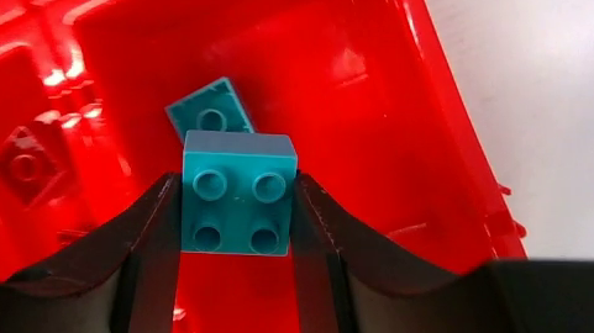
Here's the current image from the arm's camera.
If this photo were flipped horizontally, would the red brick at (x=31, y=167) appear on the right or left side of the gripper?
Right.

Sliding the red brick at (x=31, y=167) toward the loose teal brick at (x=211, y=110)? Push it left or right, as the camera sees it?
Right.

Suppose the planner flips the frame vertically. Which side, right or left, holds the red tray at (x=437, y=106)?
Right.

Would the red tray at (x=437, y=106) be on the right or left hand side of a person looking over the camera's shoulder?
Right.

